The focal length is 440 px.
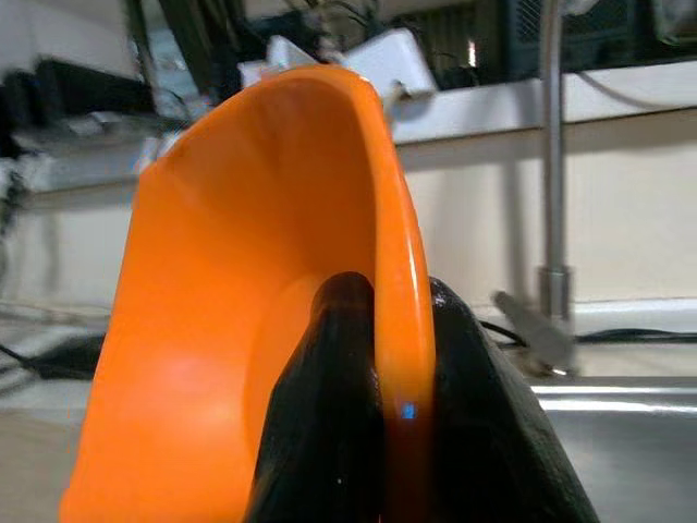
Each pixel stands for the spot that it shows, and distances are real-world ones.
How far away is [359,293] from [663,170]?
0.406m

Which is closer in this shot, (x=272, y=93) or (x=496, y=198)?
(x=272, y=93)

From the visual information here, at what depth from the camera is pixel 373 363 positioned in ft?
0.201

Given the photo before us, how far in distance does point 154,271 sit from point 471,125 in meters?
0.288

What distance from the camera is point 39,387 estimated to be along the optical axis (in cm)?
45.9

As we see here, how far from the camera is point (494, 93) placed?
36.0 cm

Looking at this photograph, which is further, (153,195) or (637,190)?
(637,190)

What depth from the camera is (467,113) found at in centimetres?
36.7

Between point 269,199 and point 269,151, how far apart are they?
21 mm

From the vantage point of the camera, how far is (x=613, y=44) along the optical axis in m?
0.413

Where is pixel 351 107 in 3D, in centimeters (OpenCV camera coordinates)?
(0.0, -2.9, 8.4)

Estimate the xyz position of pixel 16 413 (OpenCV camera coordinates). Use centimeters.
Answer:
(-31.4, 15.0, 40.8)

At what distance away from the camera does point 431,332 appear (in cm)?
6.3

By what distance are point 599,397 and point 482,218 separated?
0.582 feet

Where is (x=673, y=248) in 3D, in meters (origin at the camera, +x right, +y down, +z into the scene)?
(0.288, -0.005, 0.383)

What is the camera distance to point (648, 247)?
0.387m

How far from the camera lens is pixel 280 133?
0.128 metres

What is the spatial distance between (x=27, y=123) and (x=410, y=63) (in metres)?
0.362

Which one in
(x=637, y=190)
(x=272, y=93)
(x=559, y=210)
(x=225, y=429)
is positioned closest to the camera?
(x=272, y=93)

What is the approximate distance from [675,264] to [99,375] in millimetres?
449

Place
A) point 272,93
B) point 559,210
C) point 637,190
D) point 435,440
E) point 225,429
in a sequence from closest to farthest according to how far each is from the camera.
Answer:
point 435,440 → point 272,93 → point 225,429 → point 559,210 → point 637,190

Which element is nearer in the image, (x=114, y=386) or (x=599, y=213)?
(x=114, y=386)

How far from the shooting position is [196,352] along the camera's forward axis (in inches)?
7.27
